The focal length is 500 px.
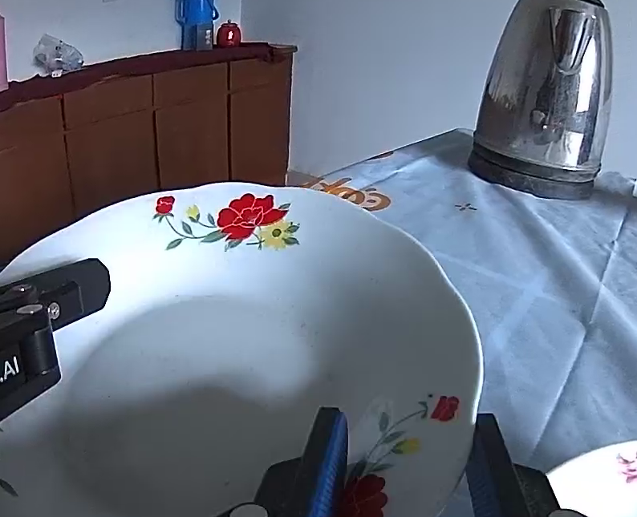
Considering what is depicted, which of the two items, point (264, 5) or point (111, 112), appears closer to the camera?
point (111, 112)

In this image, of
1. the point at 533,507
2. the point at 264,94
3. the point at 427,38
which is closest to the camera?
the point at 533,507

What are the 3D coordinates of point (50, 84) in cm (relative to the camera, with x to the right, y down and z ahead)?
(-101.8, -65.2, 156.7)

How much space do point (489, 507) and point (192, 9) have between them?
99.78 inches

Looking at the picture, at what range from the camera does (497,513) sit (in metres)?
0.072

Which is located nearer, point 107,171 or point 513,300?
point 513,300

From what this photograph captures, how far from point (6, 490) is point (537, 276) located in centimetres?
34.4

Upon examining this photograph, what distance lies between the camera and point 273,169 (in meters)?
2.533

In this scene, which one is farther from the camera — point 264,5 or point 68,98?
point 264,5

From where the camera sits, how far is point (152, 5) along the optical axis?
2.094m

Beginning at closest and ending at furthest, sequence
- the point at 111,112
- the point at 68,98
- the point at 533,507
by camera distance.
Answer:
the point at 533,507 < the point at 68,98 < the point at 111,112

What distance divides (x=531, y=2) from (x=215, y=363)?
50.3 centimetres

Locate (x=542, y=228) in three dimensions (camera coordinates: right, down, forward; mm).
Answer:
(201, -29, 413)

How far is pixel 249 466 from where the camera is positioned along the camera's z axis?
5.21 inches

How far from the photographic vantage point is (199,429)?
143mm

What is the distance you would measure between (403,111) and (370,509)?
6.918ft

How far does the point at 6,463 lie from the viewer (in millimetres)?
116

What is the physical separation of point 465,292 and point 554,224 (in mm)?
173

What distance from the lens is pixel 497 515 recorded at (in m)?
0.073

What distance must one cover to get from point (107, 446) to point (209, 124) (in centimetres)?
211.6

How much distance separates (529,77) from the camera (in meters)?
0.474

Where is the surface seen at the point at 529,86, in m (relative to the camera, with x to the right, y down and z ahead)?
(0.221, -0.192, 0.477)

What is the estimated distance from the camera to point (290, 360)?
16.2 cm
